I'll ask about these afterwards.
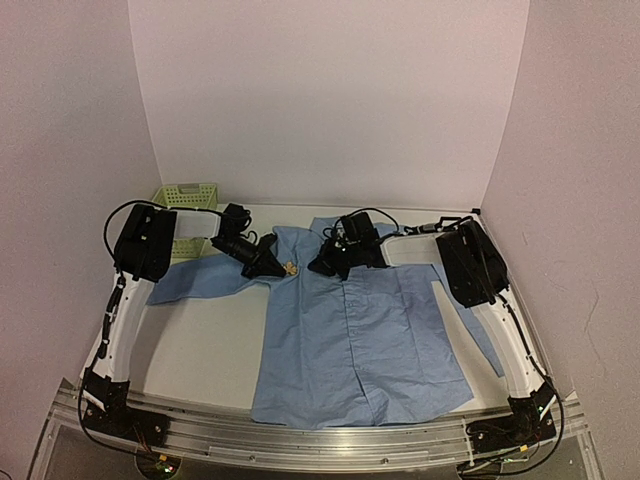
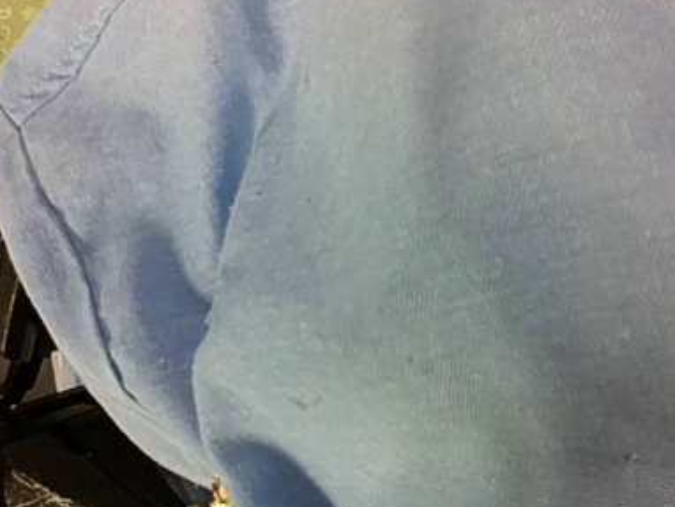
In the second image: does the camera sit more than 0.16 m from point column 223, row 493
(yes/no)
No.
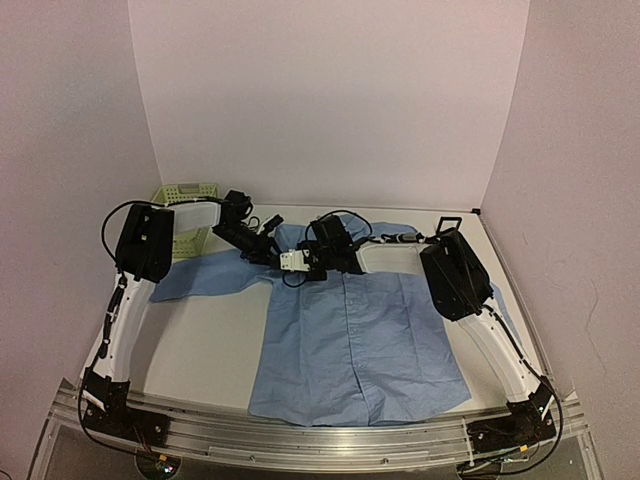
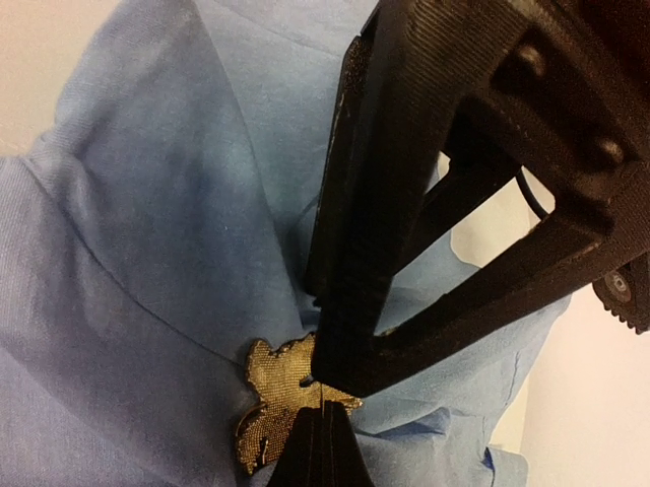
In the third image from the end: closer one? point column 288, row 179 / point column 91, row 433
Point column 288, row 179 is closer.
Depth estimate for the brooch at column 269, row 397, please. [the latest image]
Roughly 0.088 m.
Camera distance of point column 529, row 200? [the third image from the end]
The camera is 0.075 m from point column 529, row 200.
